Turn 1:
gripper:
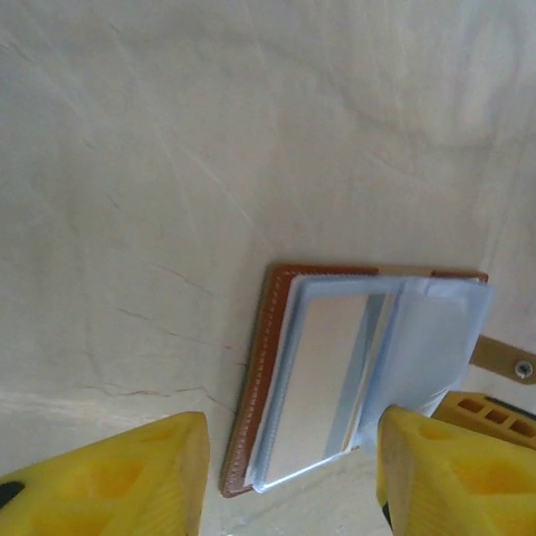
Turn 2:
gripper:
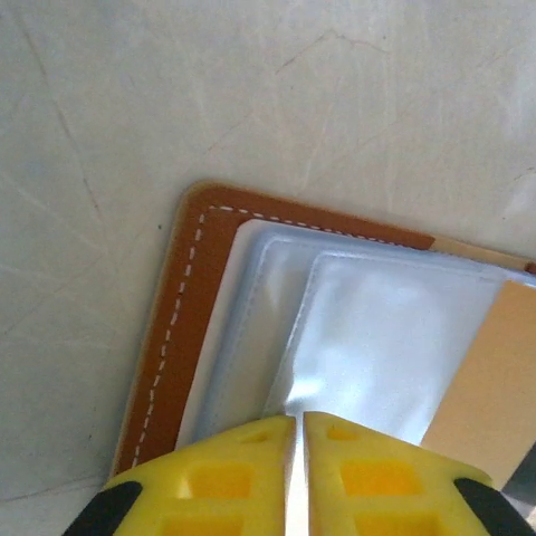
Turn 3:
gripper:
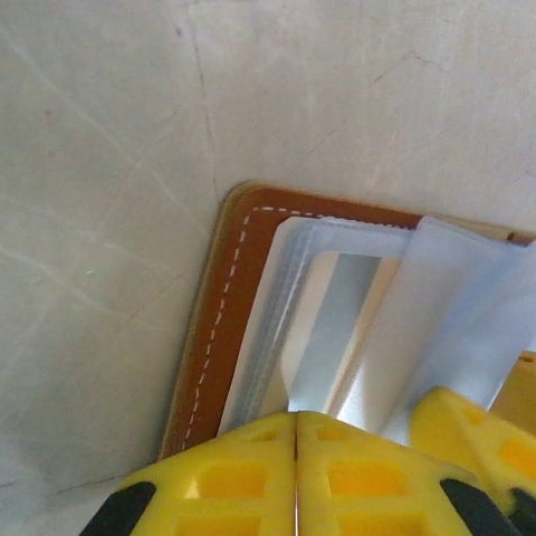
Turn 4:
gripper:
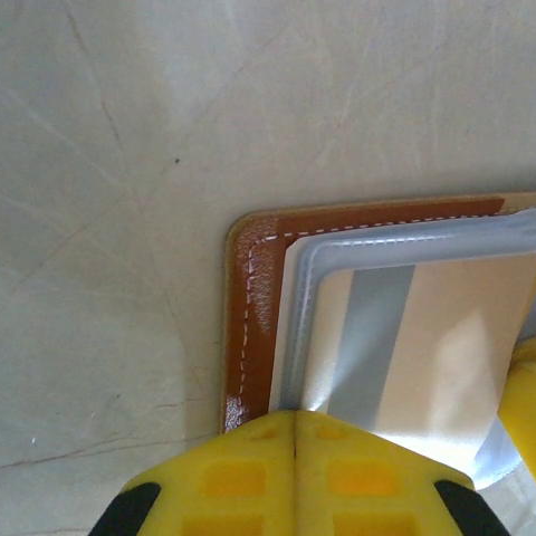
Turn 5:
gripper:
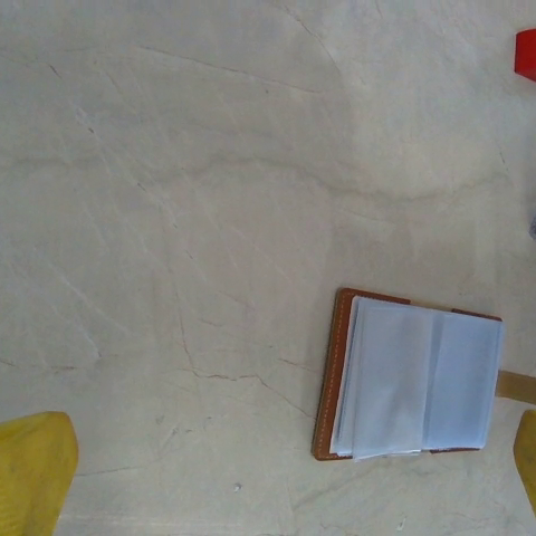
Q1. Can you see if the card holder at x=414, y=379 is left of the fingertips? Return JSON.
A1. {"estimate": false}

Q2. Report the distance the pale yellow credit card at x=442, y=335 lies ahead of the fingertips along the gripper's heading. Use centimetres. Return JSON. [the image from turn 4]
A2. {"estimate_cm": 0.9}

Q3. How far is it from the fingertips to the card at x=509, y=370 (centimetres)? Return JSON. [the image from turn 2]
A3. {"estimate_cm": 7.0}

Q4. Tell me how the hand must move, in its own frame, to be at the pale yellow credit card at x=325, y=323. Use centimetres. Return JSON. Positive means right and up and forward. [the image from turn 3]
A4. {"right_cm": 0.7, "up_cm": 2.0, "forward_cm": 1.3}

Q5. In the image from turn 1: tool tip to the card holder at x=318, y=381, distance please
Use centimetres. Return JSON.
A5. {"estimate_cm": 9.6}

